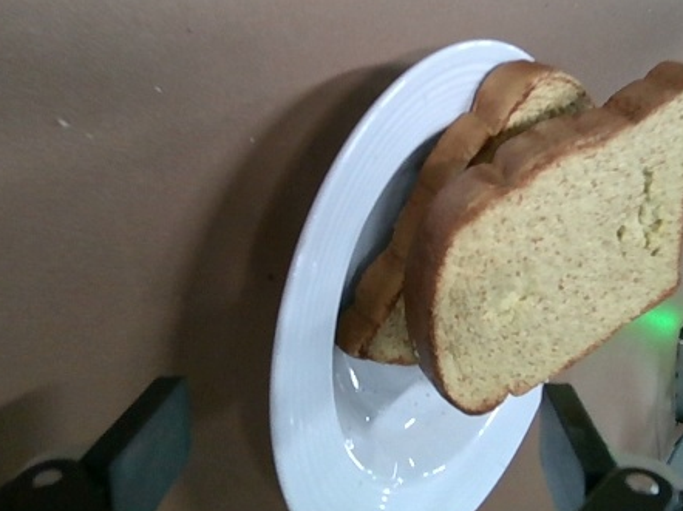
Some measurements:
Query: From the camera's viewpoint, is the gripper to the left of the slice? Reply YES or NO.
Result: YES
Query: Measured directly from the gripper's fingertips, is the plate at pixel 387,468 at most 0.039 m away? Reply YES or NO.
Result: NO
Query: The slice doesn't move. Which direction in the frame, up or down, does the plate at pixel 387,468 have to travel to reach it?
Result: up
